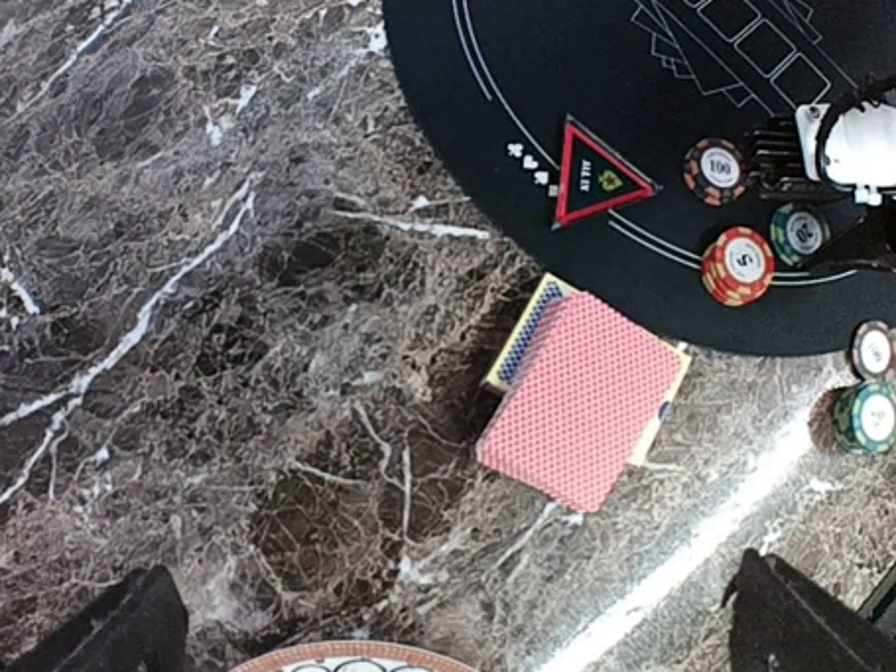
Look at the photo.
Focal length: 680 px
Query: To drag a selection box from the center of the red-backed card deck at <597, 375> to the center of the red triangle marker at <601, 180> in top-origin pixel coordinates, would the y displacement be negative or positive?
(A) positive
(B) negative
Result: B
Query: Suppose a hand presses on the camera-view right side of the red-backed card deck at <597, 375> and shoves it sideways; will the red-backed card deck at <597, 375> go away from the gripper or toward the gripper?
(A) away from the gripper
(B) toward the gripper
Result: B
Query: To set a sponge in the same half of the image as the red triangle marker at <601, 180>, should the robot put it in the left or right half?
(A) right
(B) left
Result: A
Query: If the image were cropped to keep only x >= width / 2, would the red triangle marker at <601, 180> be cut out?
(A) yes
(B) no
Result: B
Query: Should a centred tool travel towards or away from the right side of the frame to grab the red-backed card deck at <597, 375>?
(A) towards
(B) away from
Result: A
